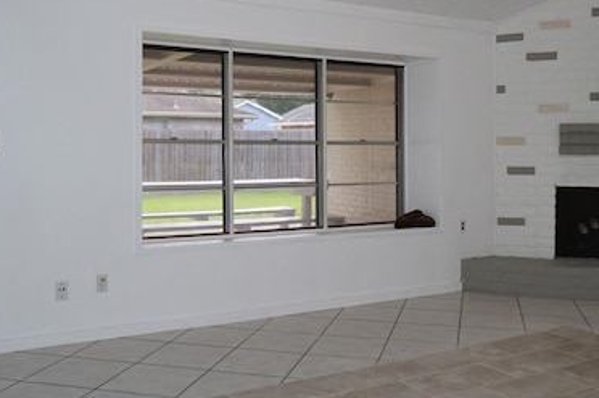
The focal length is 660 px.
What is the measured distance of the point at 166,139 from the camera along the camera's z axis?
4.94m

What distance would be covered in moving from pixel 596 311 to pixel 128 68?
397 centimetres

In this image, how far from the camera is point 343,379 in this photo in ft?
12.0

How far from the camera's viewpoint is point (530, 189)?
19.5ft

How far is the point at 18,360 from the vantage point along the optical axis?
156 inches

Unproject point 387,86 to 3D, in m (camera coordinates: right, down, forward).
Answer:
(0.82, -1.05, 6.08)

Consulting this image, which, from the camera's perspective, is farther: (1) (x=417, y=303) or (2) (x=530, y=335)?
(1) (x=417, y=303)

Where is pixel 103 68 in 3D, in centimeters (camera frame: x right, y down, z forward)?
(-128, -86, 431)

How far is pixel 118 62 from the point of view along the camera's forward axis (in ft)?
14.3

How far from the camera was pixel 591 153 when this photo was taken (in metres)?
5.78

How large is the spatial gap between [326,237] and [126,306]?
1628mm

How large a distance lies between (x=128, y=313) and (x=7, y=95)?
1.60m

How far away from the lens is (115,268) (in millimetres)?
4422

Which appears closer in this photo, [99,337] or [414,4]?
[99,337]

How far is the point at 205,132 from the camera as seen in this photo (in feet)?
16.9

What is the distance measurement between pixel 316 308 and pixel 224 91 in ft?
6.09

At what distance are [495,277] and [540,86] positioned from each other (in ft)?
5.82

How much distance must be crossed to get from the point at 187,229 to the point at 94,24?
1.67 m

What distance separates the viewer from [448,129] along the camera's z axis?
5.77 meters

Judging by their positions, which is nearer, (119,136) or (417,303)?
(119,136)

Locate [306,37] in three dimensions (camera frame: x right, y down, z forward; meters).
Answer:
(0.06, -1.26, 5.07)
